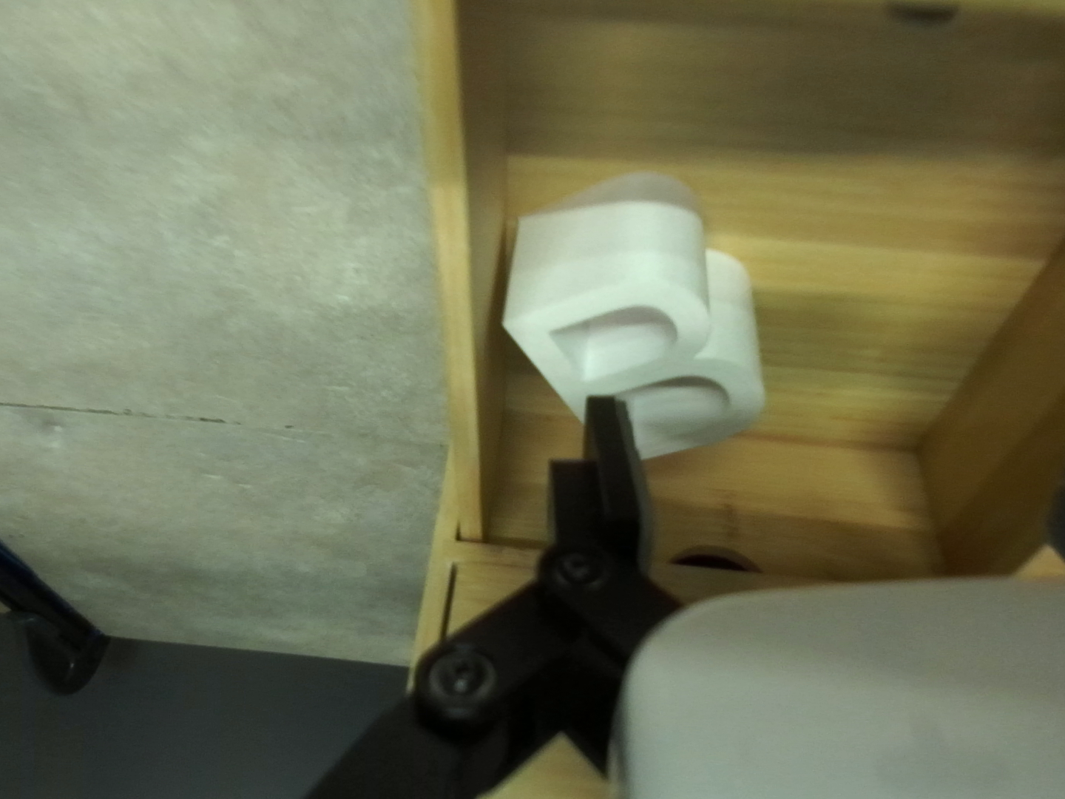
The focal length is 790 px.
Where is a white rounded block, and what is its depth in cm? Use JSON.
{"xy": [621, 245], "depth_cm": 18.2}
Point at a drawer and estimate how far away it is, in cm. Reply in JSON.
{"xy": [951, 170], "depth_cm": 18.8}
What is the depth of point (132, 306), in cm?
28.0
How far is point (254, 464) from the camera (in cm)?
36.2
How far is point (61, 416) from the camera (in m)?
0.35
